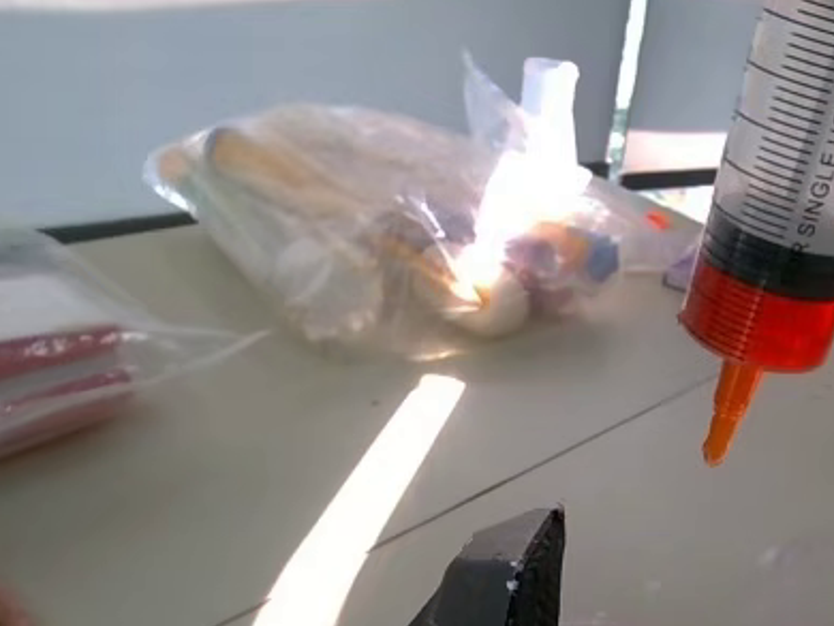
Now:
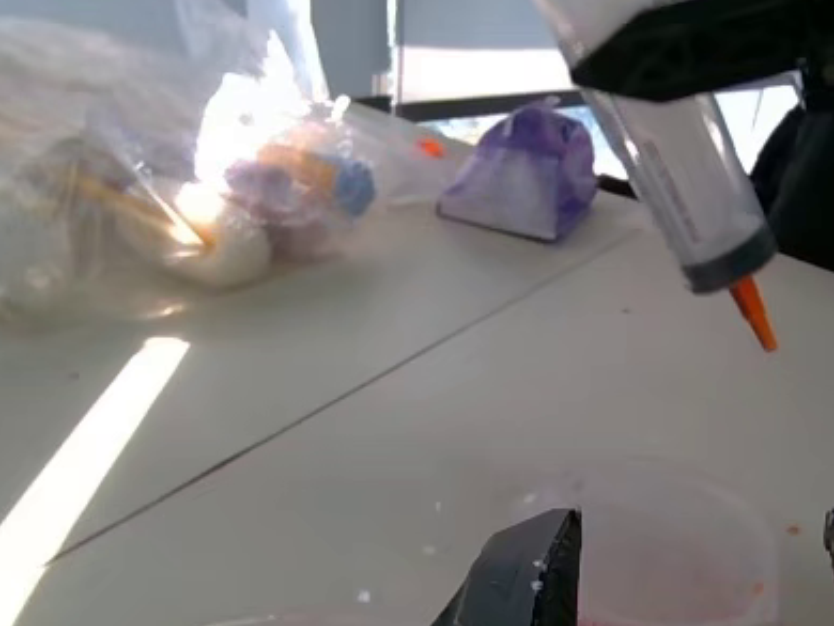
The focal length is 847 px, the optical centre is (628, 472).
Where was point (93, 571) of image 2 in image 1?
[395, 566]
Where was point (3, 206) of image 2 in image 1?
[341, 263]
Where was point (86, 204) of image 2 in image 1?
[398, 264]
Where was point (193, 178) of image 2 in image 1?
[473, 243]
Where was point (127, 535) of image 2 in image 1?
[419, 540]
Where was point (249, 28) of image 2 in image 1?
[523, 116]
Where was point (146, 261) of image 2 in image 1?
[434, 312]
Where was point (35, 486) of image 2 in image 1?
[350, 491]
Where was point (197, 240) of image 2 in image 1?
[477, 298]
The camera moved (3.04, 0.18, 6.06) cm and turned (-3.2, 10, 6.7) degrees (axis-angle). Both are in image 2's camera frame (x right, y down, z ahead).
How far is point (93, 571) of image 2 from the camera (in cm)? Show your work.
Same point in image 1: (395, 566)
Lens distortion: too large to triangulate
Depth ≈ 32.2 cm
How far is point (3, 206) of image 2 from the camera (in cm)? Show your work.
Same point in image 1: (341, 263)
Lens distortion: too large to triangulate
Depth ≈ 43.7 cm
